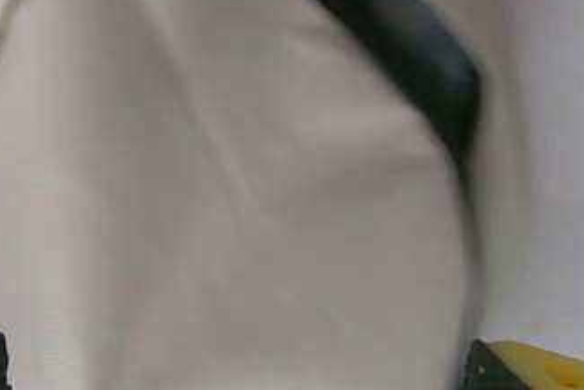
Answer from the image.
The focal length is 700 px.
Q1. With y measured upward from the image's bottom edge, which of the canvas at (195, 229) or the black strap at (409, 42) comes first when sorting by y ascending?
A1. The canvas

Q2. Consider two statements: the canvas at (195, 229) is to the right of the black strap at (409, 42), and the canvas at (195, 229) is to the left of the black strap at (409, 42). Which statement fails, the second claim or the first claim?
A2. The first claim

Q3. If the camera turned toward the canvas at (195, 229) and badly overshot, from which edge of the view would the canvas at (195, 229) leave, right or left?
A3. Right

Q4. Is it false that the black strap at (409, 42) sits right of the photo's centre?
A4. No

